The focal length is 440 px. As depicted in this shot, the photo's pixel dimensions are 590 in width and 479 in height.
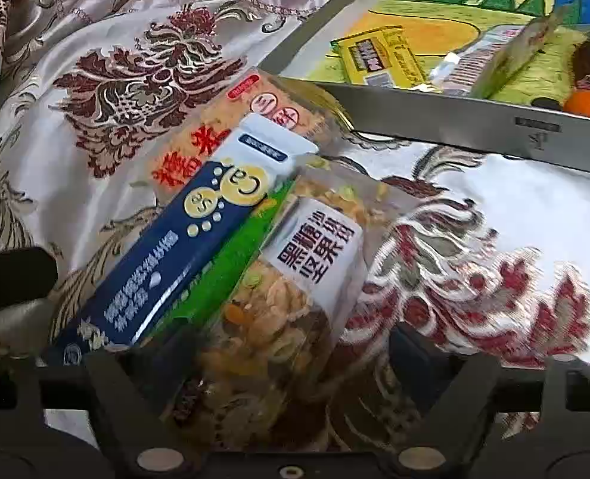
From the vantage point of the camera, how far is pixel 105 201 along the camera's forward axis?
0.871 ft

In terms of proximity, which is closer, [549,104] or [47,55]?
[549,104]

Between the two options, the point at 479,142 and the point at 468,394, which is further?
the point at 479,142

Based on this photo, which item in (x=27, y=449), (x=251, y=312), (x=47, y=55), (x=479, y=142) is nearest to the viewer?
(x=27, y=449)

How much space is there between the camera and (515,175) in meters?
0.199

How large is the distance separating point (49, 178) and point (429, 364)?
254 mm

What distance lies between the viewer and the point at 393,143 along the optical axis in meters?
0.248

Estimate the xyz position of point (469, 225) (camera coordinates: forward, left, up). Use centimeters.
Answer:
(18.7, -7.7, 0.6)

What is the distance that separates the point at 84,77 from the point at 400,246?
0.945ft

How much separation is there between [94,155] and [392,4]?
29.5 centimetres

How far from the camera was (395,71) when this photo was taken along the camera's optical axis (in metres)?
0.270

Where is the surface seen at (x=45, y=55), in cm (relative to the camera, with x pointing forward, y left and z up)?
(33.8, 22.9, 16.7)

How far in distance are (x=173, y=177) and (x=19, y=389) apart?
17.5 centimetres

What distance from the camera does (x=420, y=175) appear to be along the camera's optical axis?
220 mm

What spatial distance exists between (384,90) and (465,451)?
0.201m

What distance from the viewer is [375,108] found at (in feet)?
0.779

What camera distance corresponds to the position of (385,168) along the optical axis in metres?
0.232

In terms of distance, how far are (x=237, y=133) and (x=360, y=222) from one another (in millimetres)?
91

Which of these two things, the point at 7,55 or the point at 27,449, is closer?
the point at 27,449

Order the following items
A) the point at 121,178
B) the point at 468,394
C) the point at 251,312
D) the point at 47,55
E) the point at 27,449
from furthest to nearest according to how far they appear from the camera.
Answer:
the point at 47,55 → the point at 121,178 → the point at 251,312 → the point at 468,394 → the point at 27,449

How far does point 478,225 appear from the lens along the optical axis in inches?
7.32

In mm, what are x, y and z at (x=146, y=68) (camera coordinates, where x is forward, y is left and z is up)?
(355, 130, 148)

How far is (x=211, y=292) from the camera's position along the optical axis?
17.8 cm
